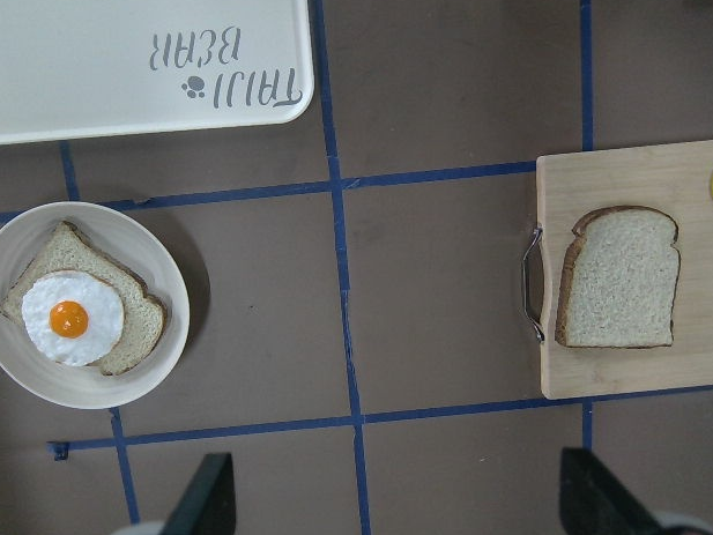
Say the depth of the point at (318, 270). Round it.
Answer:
0.52 metres
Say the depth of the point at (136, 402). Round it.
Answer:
0.54 metres
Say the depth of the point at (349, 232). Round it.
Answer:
0.51 metres
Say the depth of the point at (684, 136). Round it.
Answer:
0.50 metres
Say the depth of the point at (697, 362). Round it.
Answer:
0.53 metres
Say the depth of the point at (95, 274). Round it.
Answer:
0.49 metres
